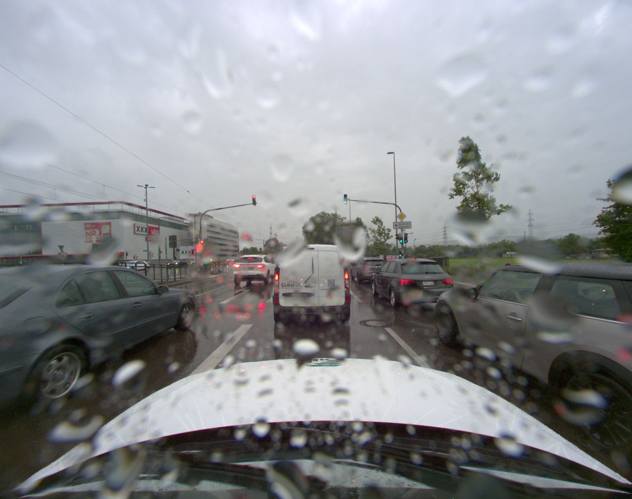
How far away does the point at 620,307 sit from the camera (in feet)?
7.08

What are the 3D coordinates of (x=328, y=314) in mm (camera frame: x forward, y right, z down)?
(5856, 267, 1393)

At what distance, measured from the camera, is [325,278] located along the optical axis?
5895 mm

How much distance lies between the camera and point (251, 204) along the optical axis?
23212mm

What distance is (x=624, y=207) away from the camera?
2977 cm

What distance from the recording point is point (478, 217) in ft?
56.2

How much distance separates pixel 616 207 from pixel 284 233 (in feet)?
135

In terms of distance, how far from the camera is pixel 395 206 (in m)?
29.5

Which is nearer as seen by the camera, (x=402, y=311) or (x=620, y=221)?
(x=402, y=311)

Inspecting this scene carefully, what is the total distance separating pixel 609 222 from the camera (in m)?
30.2

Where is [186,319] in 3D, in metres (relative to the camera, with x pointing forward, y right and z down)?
(5.61, -2.68, 1.44)

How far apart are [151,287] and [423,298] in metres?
6.26

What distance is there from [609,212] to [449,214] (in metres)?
24.6

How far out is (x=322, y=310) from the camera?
5.81 m

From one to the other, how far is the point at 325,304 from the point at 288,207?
221 cm

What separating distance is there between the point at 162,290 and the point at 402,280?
18.8 feet

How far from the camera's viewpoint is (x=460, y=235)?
21.5 meters

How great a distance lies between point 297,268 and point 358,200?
18.5 metres

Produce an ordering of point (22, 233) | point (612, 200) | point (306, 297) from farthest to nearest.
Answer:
1. point (612, 200)
2. point (22, 233)
3. point (306, 297)

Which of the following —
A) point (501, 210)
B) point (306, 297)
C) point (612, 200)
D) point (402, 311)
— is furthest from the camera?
point (612, 200)

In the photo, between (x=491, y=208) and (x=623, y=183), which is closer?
(x=491, y=208)

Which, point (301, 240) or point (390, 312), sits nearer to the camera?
point (301, 240)

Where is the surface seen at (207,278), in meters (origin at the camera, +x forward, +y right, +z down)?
(19.90, -7.93, 2.12)
